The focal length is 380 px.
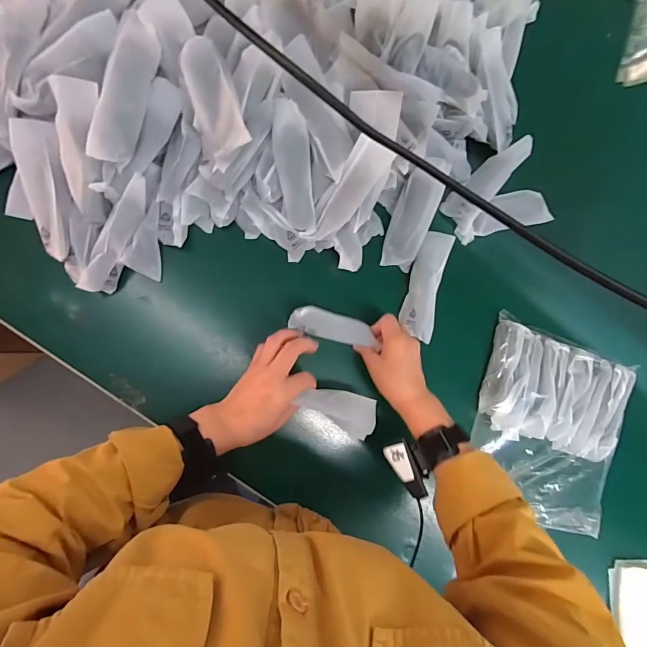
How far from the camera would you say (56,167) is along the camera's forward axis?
43.8cm

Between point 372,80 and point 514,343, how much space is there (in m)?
0.40

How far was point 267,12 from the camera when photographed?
41.6 centimetres

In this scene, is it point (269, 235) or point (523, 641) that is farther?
point (269, 235)

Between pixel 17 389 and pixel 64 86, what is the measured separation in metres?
1.09

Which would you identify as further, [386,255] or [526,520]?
[386,255]

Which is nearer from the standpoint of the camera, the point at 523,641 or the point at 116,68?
the point at 523,641

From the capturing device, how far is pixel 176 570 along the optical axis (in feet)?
0.69

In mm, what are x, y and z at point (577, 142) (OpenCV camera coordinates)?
(483, -344, 741)

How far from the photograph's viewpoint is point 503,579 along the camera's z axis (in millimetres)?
316

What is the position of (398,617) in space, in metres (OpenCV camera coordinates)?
(0.046, 0.178, 0.227)

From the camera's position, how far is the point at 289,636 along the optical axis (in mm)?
187

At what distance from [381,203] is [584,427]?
0.44 m

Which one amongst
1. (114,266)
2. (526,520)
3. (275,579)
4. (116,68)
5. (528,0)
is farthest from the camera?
(528,0)

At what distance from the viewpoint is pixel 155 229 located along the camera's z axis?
1.607 ft

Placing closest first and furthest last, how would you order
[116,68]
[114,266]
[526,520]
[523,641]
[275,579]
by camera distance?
[275,579], [523,641], [526,520], [116,68], [114,266]

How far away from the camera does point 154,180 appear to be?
473mm

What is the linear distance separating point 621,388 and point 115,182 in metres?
0.74

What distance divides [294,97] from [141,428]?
15.89 inches

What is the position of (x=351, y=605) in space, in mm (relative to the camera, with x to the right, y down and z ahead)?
(17, 170, 225)

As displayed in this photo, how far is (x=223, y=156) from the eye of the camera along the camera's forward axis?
425 mm

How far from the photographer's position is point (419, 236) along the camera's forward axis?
546mm

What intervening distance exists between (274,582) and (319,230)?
0.40m
